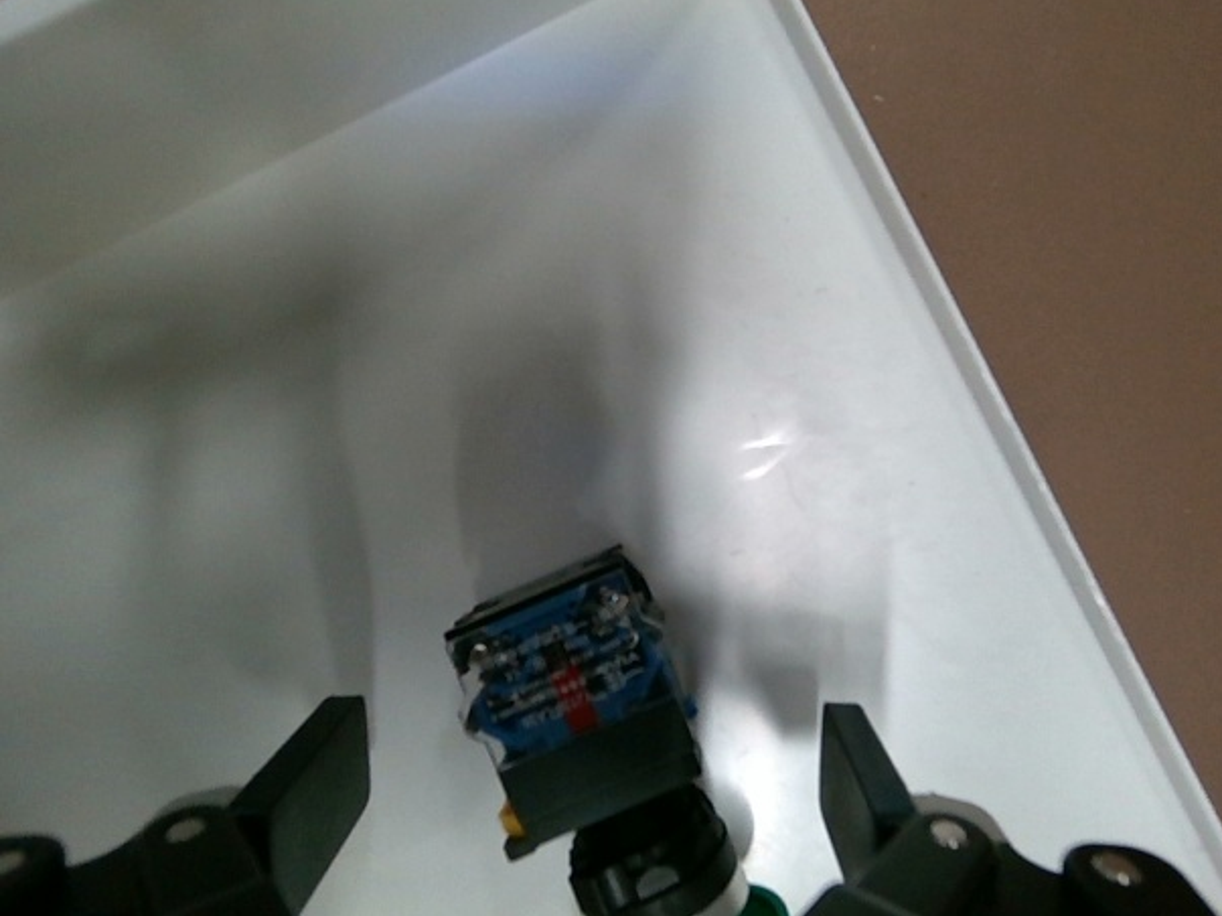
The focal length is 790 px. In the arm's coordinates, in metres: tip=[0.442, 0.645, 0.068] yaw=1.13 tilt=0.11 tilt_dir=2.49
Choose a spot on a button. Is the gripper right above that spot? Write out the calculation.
Button: pixel (578, 708)
Where the gripper would land: (601, 722)
Error right in the image ≈ -0.003 m
Error up in the image ≈ 0.015 m
Image right, in the arm's axes = (cos(yaw), sin(yaw)) = (cos(1.13), sin(1.13)) = (0.427, 0.904)
Image up, in the arm's axes = (-sin(yaw), cos(yaw)) = (-0.904, 0.427)
Move = error right * image right + error up * image up = -0.003 * (0.427, 0.904) + 0.015 * (-0.904, 0.427) = (-0.015, 0.004) m
Target = tip + move = (0.442, 0.645) + (-0.015, 0.004) = (0.427, 0.649) m
Distance to move = sqrt((-0.015)^2 + 0.004^2) = 0.016 m
Lined up (within 0.02 m)? 0.016 < 0.02, so yes
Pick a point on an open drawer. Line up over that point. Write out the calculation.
Open drawer: pixel (304, 414)
Where the gripper would land: (601, 722)
Error right in the image ≈ -0.058 m
Error up in the image ≈ 0.065 m
Image right, in the arm's axes = (cos(yaw), sin(yaw)) = (cos(1.13), sin(1.13)) = (0.427, 0.904)
Image up, in the arm's axes = (-sin(yaw), cos(yaw)) = (-0.904, 0.427)
Move = error right * image right + error up * image up = -0.058 * (0.427, 0.904) + 0.065 * (-0.904, 0.427) = (-0.084, -0.025) m
Target = tip + move = (0.442, 0.645) + (-0.084, -0.025) = (0.358, 0.620) m
Distance to move = sqrt((-0.084)^2 + (-0.025)^2) = 0.088 m
Lined up before the move (within 0.02 m)? 0.088 >= 0.02, so no
